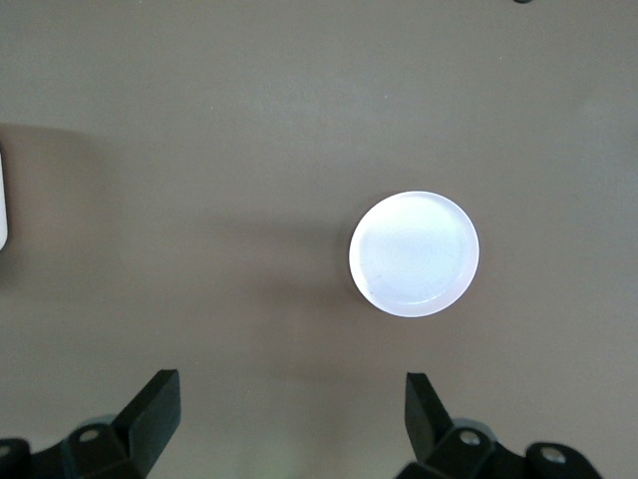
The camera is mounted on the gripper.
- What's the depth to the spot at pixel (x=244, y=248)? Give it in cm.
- Roughly 57.2 centimeters.
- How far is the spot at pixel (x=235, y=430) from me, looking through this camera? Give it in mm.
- About 633 millimeters from the camera.
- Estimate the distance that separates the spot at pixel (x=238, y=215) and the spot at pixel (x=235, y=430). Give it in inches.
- That's roughly 14.1 inches.
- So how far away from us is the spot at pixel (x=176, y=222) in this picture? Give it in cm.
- About 56.6 centimeters from the camera.
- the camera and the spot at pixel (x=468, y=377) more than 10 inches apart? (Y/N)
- Y
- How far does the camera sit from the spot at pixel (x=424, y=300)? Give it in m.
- Close to 0.579 meters.
